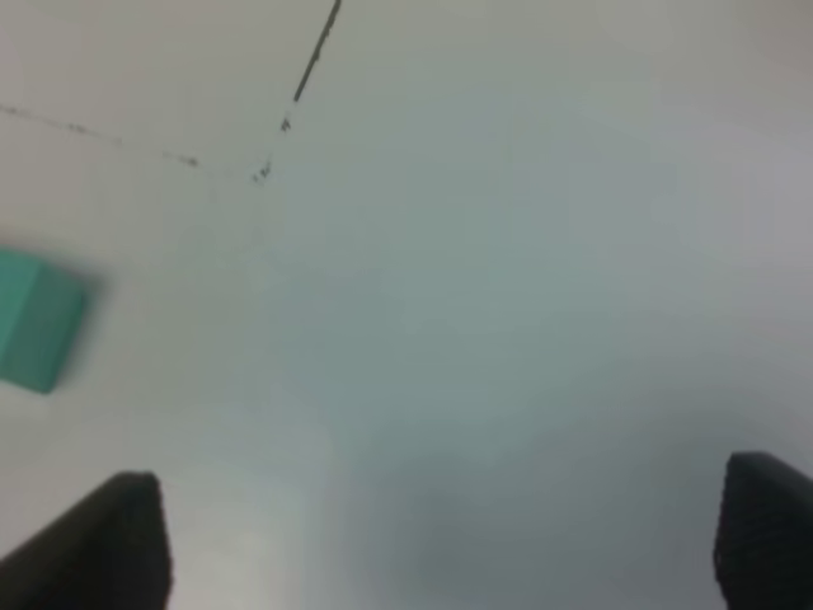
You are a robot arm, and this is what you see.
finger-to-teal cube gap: 17.9 cm
